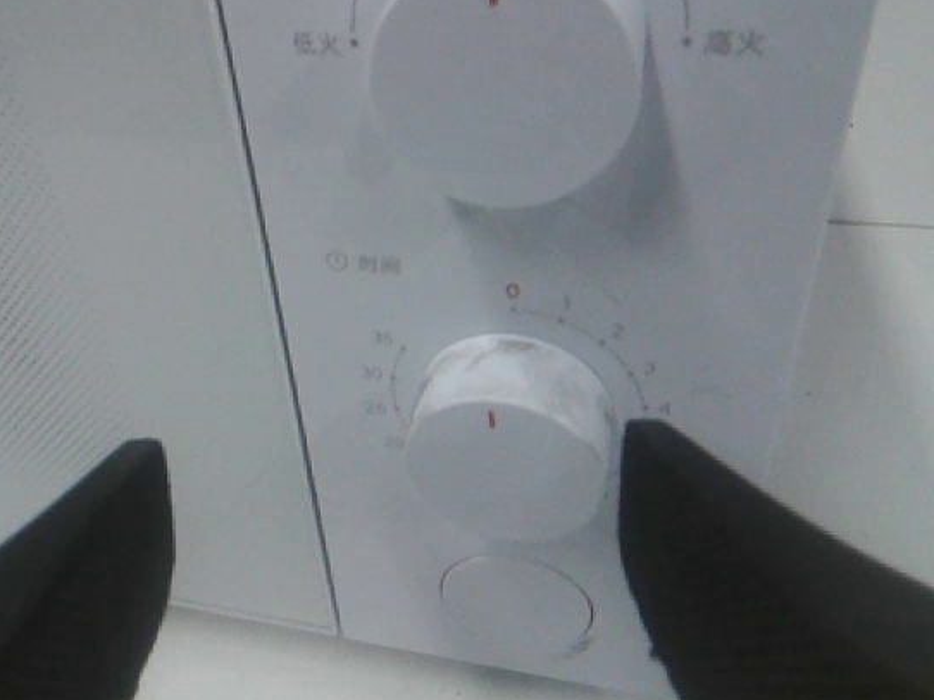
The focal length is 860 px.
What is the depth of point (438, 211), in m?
0.142
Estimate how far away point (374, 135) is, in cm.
13.7
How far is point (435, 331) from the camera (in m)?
0.157
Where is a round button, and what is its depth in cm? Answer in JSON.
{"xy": [521, 607], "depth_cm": 19.6}
